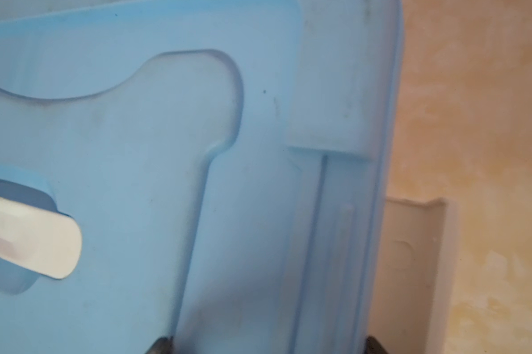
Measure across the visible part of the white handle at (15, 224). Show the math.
True span ≈ 2.6 cm
Endpoints: (4, 259), (22, 203)
Apparent span = √((22 − 4)² + (259 − 203)²) = 59 px
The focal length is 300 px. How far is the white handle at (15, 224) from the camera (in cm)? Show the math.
Distance from the camera = focal length × true span ÷ apparent span = 300 × 2.6 ÷ 59 = 13.2 cm
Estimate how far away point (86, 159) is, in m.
0.13
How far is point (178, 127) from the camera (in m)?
0.11
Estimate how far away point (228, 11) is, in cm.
10.8
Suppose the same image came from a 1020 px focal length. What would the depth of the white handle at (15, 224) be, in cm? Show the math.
Distance from the camera = focal length × true span ÷ apparent span = 1020 × 2.6 ÷ 59 = 44.9 cm
